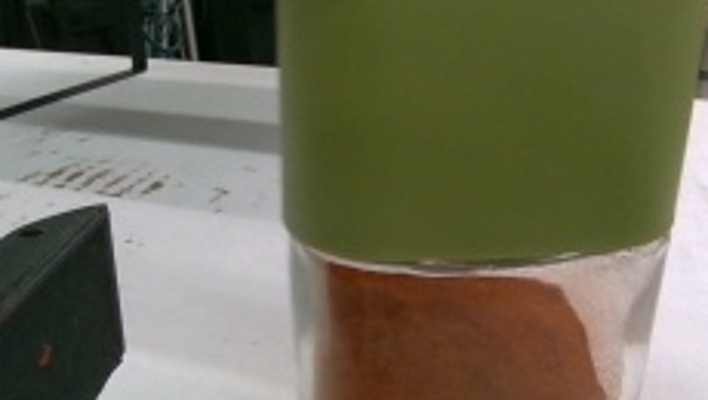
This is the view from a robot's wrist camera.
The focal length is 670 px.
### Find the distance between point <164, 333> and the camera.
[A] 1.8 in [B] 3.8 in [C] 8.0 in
C

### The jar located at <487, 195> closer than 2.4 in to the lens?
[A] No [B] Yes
A

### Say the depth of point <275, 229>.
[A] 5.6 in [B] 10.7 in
B

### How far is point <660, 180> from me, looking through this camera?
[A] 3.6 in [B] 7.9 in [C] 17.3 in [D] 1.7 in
A

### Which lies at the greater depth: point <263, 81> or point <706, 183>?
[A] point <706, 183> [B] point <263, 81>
B

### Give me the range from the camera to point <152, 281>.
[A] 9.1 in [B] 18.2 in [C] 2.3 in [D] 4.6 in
A

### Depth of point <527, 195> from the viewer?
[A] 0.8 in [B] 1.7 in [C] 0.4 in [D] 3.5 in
D

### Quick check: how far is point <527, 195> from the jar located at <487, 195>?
0.2 in

